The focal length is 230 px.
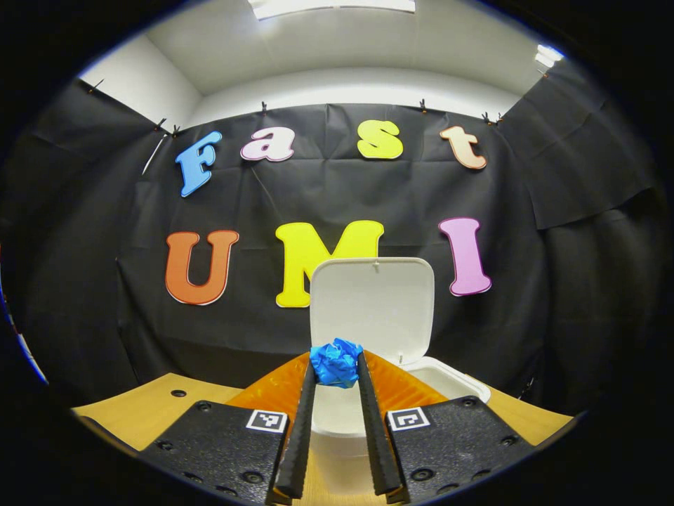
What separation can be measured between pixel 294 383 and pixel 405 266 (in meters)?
0.242

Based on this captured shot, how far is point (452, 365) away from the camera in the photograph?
23.25 inches

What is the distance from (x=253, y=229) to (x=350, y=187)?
364 mm

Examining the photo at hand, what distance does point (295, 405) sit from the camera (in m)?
0.076

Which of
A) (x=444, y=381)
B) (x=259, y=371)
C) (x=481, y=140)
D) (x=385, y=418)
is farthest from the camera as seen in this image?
(x=481, y=140)

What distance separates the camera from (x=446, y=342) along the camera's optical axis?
61.3cm

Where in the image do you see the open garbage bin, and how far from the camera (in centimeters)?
[453, 383], 20.8 centimeters

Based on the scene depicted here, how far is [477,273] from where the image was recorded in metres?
0.615

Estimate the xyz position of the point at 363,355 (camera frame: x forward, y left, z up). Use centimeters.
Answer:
(13.2, -1.7, -7.6)

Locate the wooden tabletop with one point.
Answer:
(137,411)

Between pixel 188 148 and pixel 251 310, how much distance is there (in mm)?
814

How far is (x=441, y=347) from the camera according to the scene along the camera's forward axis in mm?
613

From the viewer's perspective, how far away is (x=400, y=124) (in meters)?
0.782

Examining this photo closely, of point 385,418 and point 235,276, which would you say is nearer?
point 385,418

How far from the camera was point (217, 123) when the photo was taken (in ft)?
2.438

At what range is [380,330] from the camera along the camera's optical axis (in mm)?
298

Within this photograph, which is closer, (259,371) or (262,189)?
(259,371)

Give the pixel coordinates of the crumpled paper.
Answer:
(335, 362)

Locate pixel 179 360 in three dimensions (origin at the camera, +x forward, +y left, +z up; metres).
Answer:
(0.544, 0.545, -0.414)

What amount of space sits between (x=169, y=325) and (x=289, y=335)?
17.10 inches
